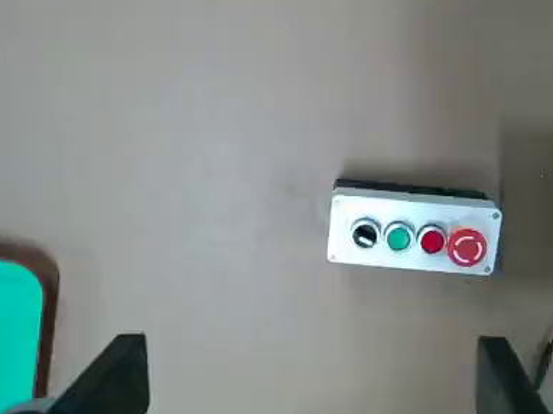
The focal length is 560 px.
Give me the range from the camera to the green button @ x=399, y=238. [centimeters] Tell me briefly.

The green button @ x=399, y=238 has a depth from the camera of 55.2 centimeters.

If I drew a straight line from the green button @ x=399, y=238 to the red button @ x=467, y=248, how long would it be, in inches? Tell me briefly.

The estimated distance from the red button @ x=467, y=248 to the green button @ x=399, y=238 is 2.6 inches.

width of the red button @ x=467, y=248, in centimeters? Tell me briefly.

The red button @ x=467, y=248 measures 3.8 centimeters across.

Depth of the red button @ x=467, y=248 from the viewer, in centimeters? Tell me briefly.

The distance between the lens and the red button @ x=467, y=248 is 54.6 centimeters.

